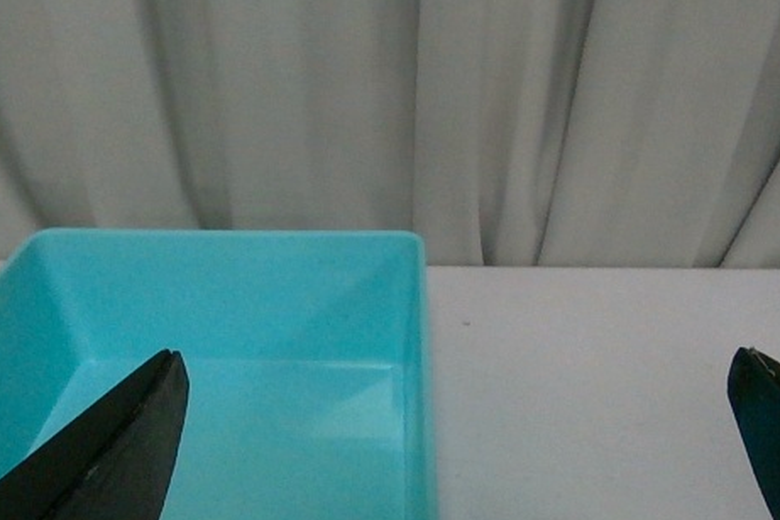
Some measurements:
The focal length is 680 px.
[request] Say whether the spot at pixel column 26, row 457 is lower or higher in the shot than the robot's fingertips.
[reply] The spot at pixel column 26, row 457 is lower in the shot.
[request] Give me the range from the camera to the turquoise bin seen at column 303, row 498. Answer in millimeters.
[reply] About 367mm.
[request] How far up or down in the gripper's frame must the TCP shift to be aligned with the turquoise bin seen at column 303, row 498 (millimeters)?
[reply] It's 249mm down in the gripper's frame.
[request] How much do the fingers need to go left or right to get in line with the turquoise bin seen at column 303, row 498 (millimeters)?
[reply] Roughly 54mm left.
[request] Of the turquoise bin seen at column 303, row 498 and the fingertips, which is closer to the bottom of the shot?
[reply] The turquoise bin seen at column 303, row 498 is closer to the bottom edge than the fingertips.
